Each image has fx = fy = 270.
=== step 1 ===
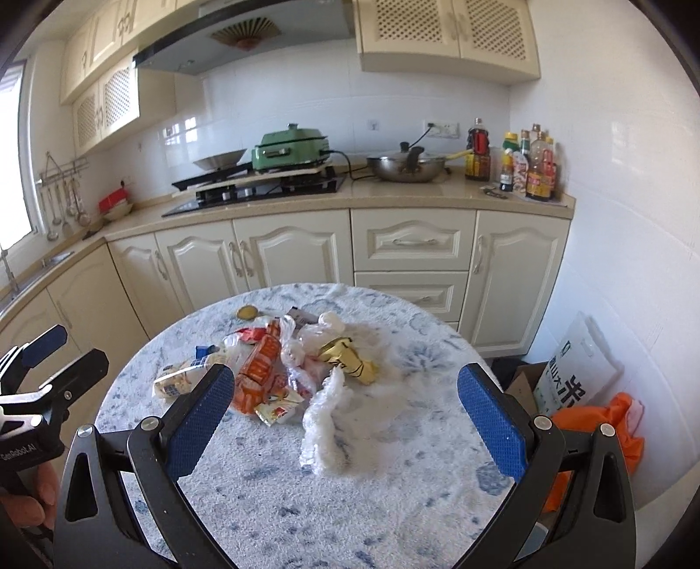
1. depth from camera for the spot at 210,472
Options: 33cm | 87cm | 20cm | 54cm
20cm
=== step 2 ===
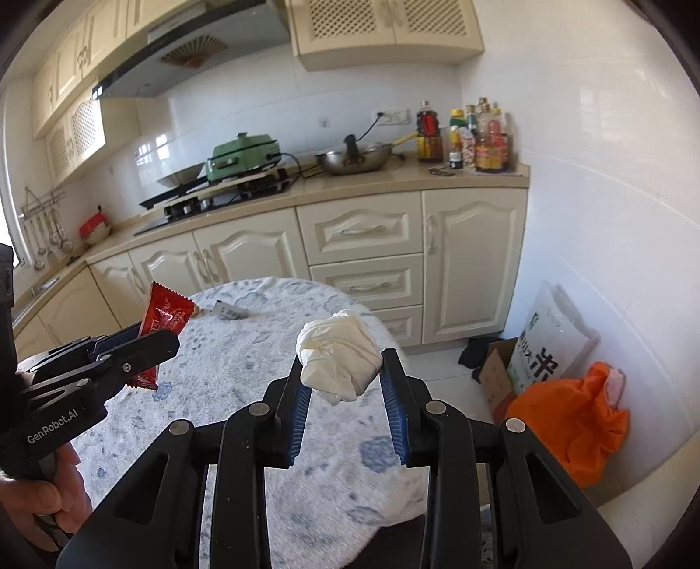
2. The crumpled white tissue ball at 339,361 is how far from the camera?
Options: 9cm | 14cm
9cm
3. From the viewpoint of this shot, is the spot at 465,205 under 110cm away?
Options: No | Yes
Yes
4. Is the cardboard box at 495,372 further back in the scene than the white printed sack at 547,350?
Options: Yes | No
Yes
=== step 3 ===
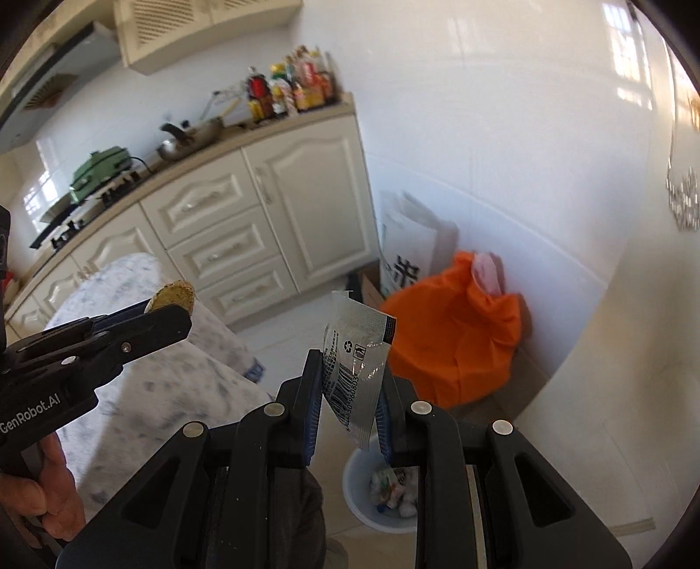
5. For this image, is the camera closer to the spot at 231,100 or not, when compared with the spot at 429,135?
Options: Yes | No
No
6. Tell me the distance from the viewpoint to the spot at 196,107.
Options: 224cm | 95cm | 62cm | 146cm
95cm
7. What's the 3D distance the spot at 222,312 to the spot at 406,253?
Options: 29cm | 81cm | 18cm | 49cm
81cm
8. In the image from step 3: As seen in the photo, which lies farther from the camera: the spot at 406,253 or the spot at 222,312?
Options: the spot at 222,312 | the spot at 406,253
the spot at 222,312
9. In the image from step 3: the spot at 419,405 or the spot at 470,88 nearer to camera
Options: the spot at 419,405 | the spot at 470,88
the spot at 419,405
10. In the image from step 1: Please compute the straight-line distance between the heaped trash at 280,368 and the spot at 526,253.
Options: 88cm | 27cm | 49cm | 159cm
88cm
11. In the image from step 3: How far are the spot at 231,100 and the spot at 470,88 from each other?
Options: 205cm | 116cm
116cm
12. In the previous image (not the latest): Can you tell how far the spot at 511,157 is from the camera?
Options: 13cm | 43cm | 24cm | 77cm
77cm
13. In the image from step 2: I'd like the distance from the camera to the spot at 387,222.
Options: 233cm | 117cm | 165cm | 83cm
83cm
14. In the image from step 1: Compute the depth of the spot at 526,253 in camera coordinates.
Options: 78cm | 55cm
78cm
